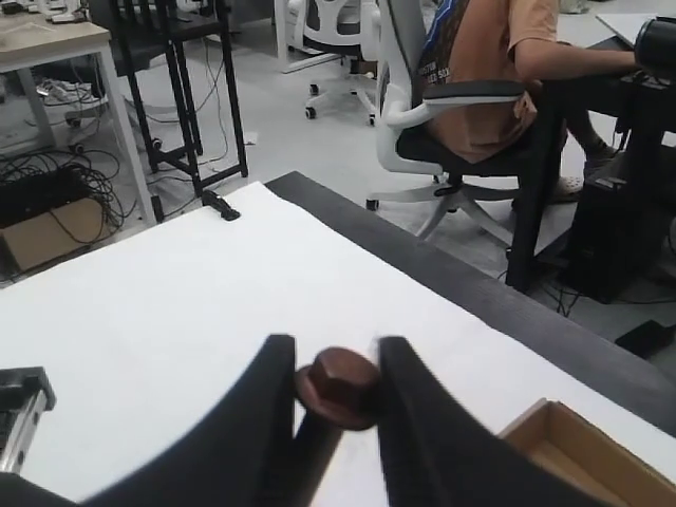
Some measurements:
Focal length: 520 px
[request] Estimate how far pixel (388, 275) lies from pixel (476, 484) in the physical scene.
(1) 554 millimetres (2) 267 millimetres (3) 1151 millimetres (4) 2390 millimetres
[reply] 1
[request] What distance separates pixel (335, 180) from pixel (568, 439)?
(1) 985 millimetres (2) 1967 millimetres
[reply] 2
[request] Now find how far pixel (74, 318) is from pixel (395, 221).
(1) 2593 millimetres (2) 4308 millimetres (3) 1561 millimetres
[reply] 3
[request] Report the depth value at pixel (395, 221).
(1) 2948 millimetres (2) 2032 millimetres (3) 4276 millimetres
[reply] 2
